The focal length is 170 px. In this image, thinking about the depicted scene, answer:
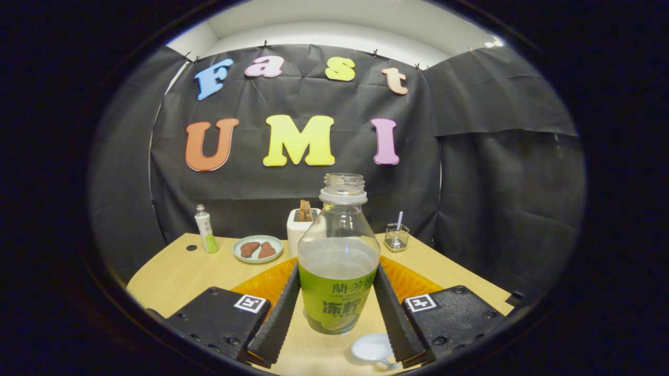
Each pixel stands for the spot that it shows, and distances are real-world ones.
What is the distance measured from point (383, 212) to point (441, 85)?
1116 mm

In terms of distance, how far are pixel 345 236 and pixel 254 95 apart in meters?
0.948

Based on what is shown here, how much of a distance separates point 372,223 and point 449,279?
56.7 centimetres

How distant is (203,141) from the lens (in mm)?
594

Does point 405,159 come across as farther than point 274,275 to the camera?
Yes

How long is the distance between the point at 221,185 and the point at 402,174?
94.9cm

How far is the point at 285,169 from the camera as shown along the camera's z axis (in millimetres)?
745

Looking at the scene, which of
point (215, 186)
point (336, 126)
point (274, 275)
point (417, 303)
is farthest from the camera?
point (336, 126)

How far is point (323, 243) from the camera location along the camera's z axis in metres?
0.103

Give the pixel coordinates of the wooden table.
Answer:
(172,282)

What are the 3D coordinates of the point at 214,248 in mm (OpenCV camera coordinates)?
(-466, 245, 462)

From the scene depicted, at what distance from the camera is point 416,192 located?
0.938 m

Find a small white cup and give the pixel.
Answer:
(372, 347)

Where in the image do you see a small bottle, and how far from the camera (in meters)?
(206,236), 0.438 meters

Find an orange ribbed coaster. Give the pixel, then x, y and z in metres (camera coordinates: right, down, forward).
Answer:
(261, 284), at (-0.053, 0.073, 0.088)

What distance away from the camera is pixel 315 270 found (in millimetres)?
96

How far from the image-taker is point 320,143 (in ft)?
2.588

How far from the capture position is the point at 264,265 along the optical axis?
46.0 cm

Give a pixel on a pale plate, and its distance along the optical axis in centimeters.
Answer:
(256, 249), 55.2 centimeters

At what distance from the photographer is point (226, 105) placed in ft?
2.031

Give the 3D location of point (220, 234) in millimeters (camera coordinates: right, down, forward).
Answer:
(-583, 245, 646)

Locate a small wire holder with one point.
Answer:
(396, 237)

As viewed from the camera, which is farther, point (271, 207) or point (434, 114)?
point (434, 114)
